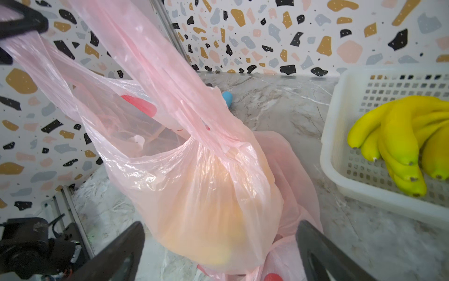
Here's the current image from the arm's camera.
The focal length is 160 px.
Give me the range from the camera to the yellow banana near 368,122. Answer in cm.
The yellow banana near 368,122 is at a depth of 30 cm.

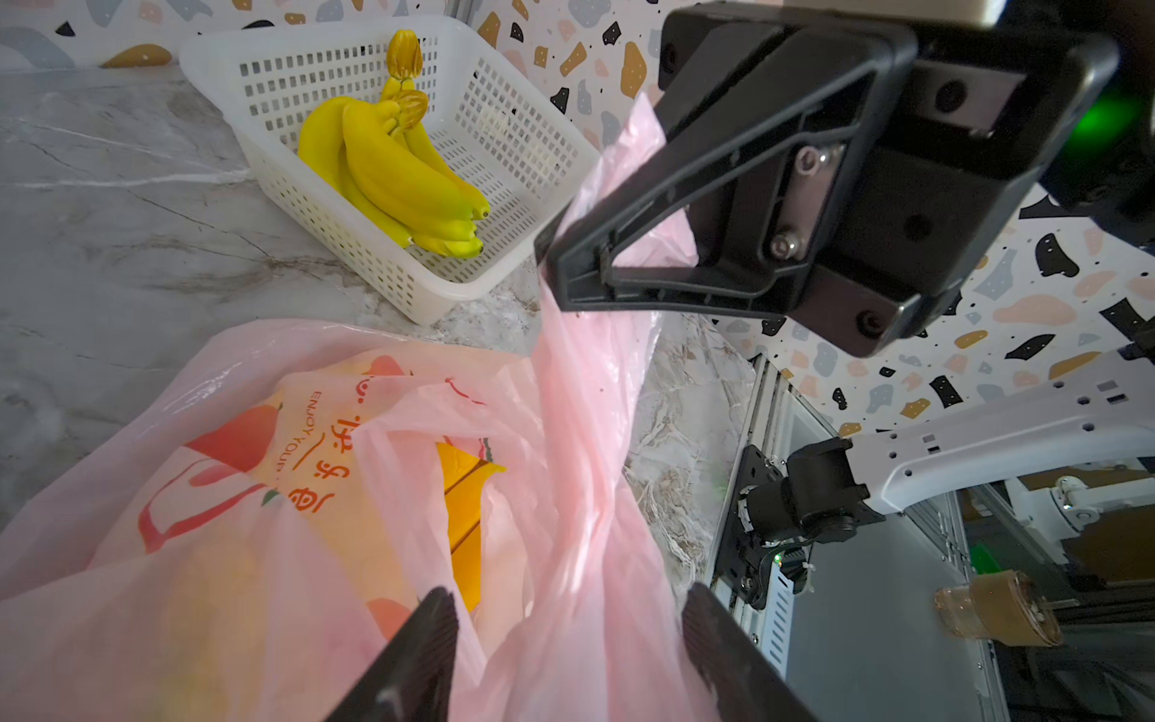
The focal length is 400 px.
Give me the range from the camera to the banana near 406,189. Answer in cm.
The banana near 406,189 is at a depth of 35 cm.

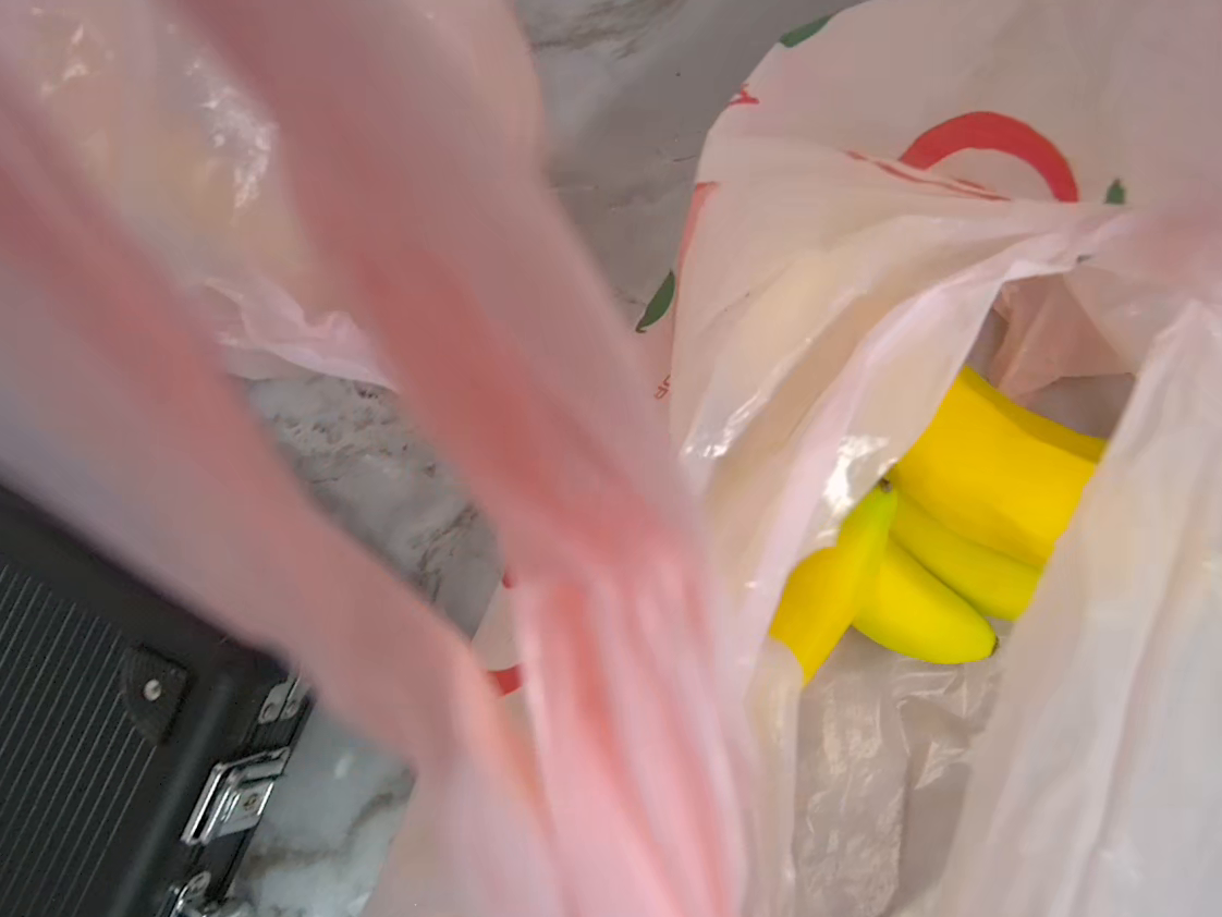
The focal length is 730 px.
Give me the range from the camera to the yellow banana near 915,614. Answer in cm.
The yellow banana near 915,614 is at a depth of 23 cm.

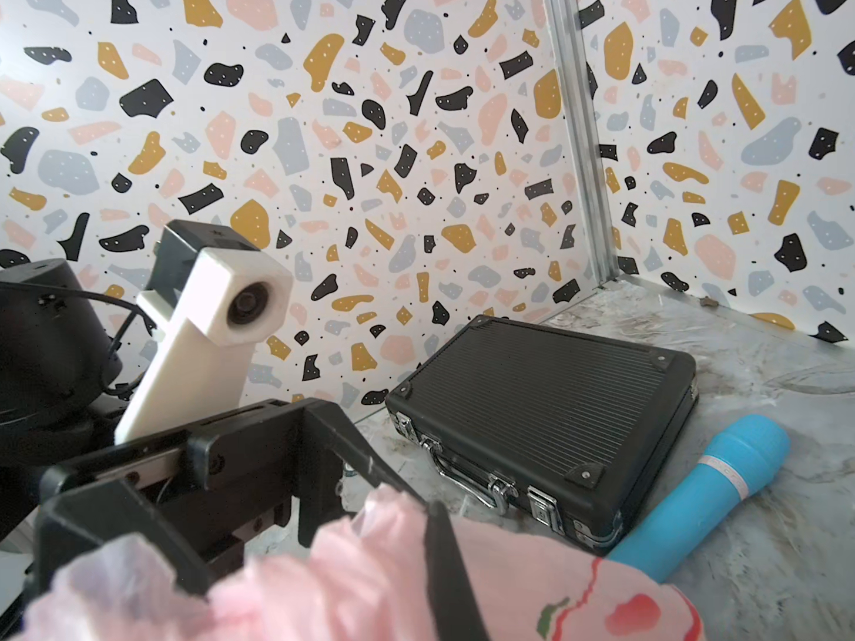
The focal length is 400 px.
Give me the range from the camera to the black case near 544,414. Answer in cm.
The black case near 544,414 is at a depth of 40 cm.

